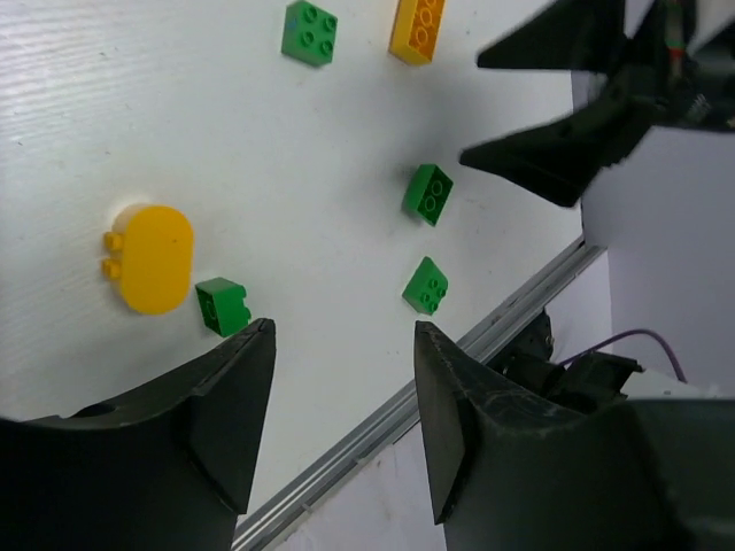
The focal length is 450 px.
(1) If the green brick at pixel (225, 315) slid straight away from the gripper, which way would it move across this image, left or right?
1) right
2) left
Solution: 2)
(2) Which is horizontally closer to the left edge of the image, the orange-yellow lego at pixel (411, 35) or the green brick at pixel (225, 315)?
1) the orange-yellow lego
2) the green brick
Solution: 2)
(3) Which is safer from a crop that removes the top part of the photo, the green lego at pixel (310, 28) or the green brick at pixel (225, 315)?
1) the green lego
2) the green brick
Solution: 2)
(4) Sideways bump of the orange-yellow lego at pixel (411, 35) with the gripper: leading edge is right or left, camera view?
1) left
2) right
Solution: 2)
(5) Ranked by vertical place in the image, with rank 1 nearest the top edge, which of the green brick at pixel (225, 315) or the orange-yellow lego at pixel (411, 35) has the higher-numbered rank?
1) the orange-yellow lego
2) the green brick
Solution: 2)
